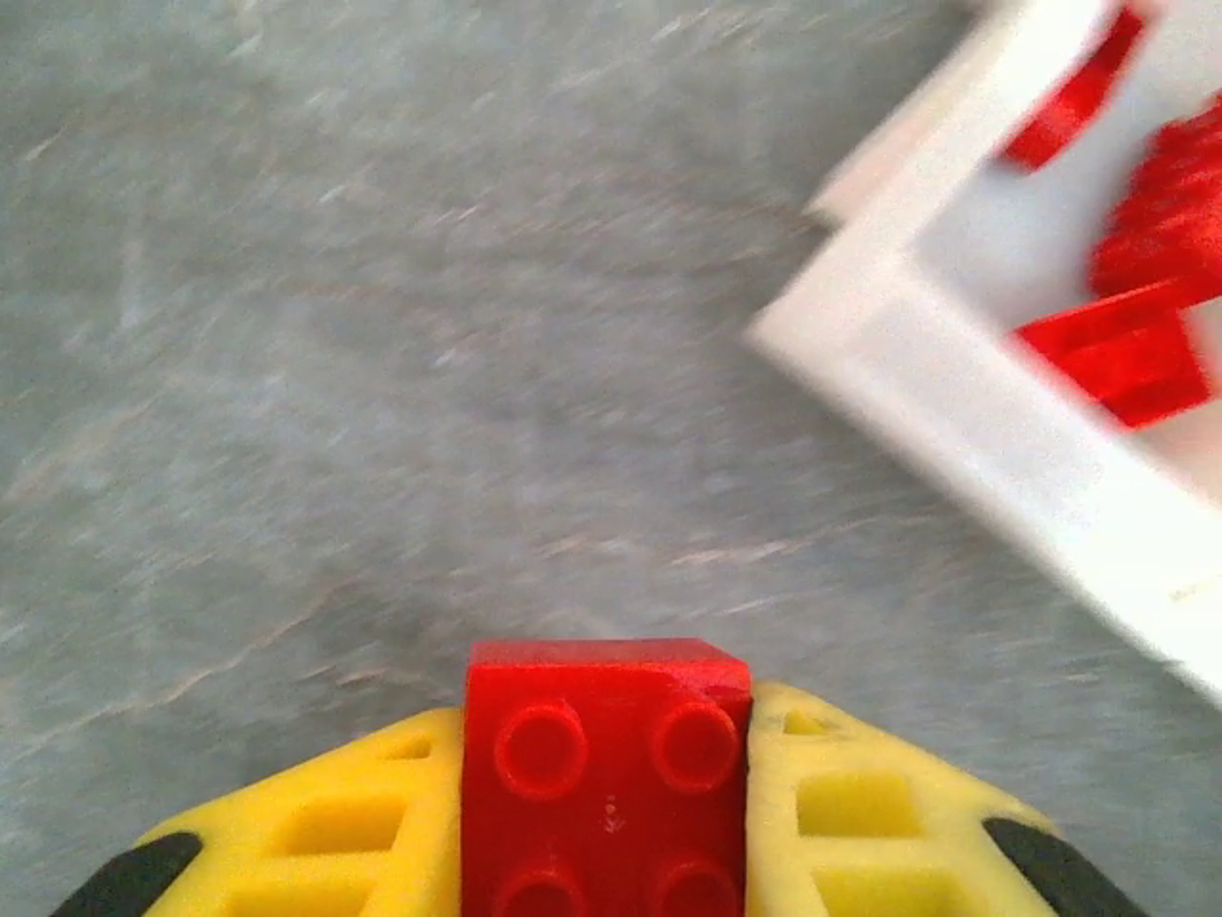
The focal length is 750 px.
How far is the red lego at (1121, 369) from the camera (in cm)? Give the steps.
Physical span ≈ 3.1 cm
Edge pixels: (1099, 301), (1140, 426)
Span in the image = √((1140 − 1099)² + (426 − 301)²) = 132 px
Depth = focal length × physical span ÷ span in the image = 750 × 3.1 ÷ 132 = 17.6 cm
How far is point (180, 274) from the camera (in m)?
0.147
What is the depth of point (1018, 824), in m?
0.062
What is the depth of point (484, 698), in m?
0.074
